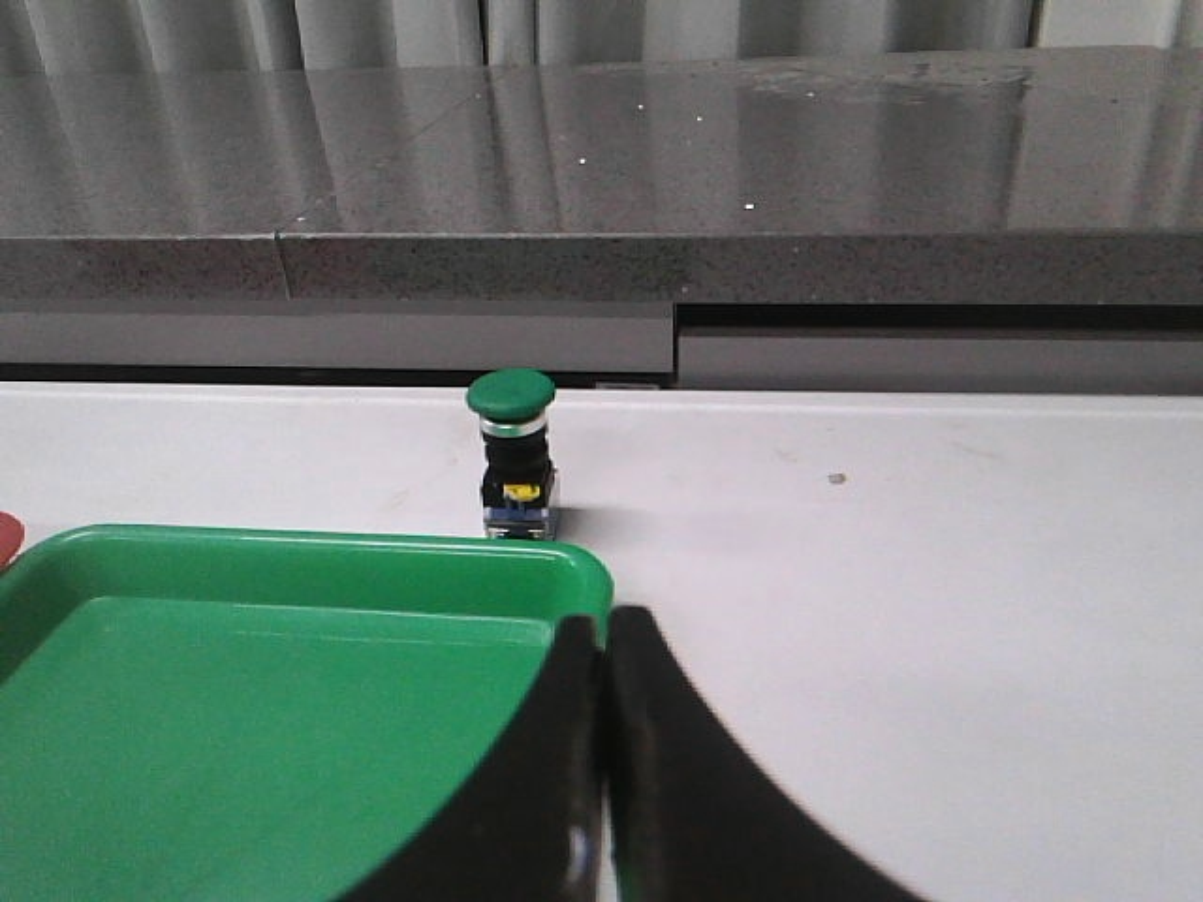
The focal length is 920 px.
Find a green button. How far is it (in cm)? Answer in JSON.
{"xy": [508, 395], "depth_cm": 39.1}
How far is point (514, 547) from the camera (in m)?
0.379
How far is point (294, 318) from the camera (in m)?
0.563
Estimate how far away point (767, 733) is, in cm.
32.6
